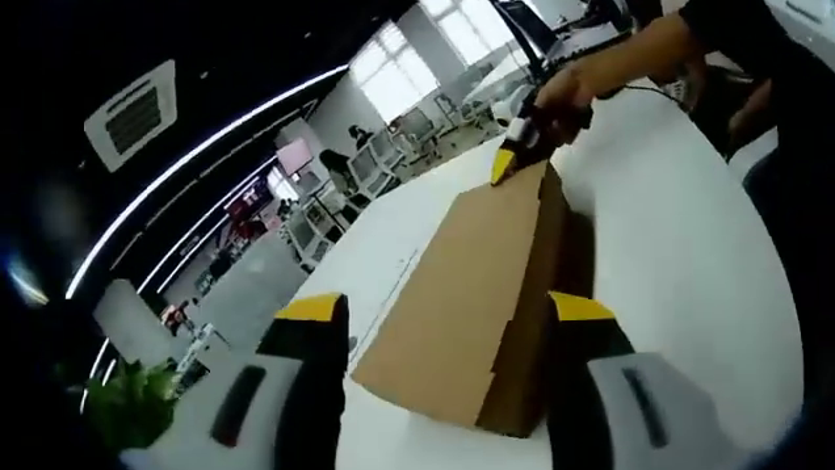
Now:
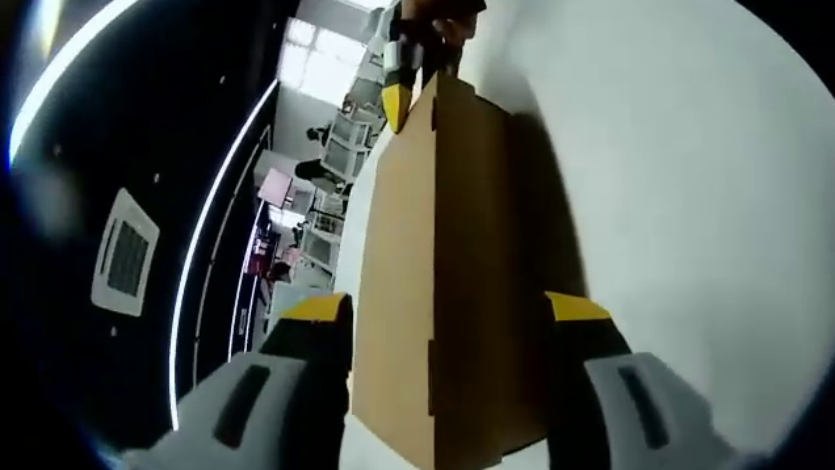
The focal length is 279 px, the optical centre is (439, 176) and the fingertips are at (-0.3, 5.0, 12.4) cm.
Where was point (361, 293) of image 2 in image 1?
[402, 293]
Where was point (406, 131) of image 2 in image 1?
[504, 188]
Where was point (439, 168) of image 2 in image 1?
[539, 224]
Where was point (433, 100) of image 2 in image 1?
[542, 179]
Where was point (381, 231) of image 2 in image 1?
[443, 250]
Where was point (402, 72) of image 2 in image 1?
[517, 145]
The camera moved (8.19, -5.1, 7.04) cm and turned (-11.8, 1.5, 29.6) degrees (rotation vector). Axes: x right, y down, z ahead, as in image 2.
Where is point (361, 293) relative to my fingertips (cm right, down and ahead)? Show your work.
Same point in image 1: (402, 293)
Lens distortion: too large to triangulate
Depth by eye ~ 24.7 cm
Right of the camera ~ -7.6 cm
Down from the camera ~ 11.4 cm
Offset = (right, down, depth) - fingertips = (-7.6, 11.4, 24.7) - (-0.3, 5.0, 12.4) = (-7.3, 6.4, 12.3) cm
Between the fingers? no
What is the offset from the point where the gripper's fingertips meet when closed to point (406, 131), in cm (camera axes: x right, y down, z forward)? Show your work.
Same point in image 1: (504, 188)
Lens distortion: small
Corrected for the turn = (504, 188) rotated by (11.8, -1.5, -29.6) degrees = (481, 100)
Disparity in x = 481 - 406 = 75 px
Pixels from centre = 481 - 439 = 42 px
Depth = (focal length * move right - pixels from centre * move ahead) / disparity = (279 * 8.19 - 42 * 7.04) / 75 = (2285.01 - 295.68) / 75 = 1989.33 / 75 = 26.5 cm
Right of the camera = (x - centre x) * depth / focal length = (406 - 439) * 26.5 / 279 = -3.1 cm
Down from the camera = (y - centre y) * depth / focal length = (131 - 176) * 26.5 / 279 = -4.3 cm
Offset = (right, down, depth) - fingertips = (-3.1, -4.3, 26.5) - (-0.3, 5.0, 12.4) = (-2.8, -9.3, 14.1) cm
Between the fingers? no
